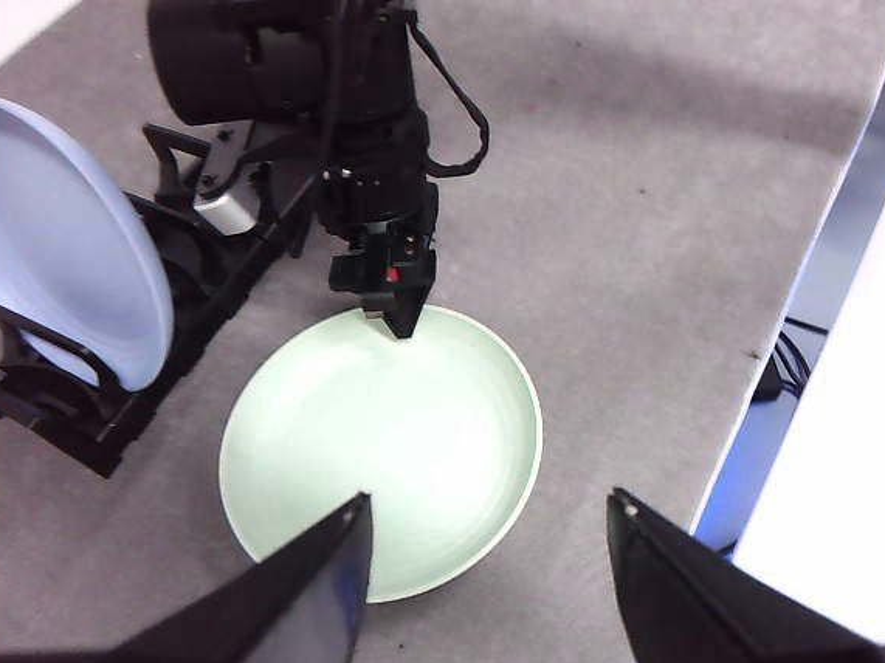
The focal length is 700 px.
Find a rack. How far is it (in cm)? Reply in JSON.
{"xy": [76, 420], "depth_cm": 46.9}
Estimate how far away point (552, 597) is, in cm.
40.1
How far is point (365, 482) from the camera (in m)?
0.446
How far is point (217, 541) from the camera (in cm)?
44.0
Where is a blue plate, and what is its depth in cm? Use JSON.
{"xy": [61, 233], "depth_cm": 45.1}
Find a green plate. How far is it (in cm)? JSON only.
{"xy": [388, 450], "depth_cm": 45.5}
